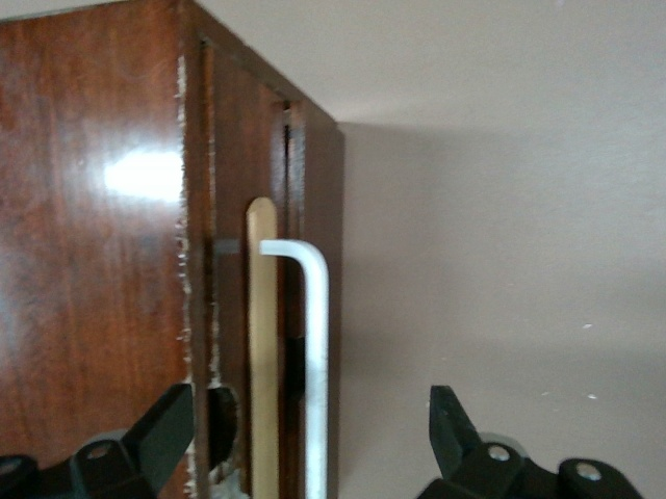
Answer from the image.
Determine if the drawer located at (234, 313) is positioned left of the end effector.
yes
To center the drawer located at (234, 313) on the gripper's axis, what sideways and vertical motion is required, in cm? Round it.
3 left, then 3 up
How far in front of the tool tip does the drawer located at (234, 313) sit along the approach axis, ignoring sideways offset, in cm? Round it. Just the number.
2
